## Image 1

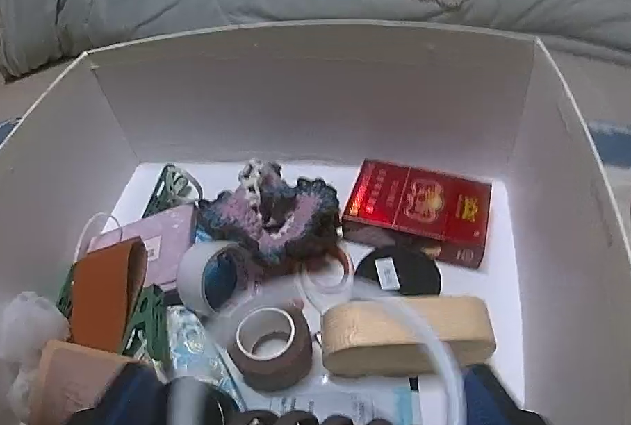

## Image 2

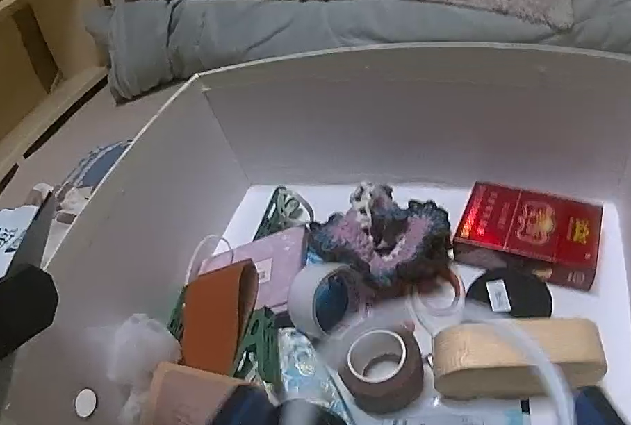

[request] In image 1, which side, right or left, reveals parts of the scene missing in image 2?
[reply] Right
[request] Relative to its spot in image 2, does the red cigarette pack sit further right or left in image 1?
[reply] Left
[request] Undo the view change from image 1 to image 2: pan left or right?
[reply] Right
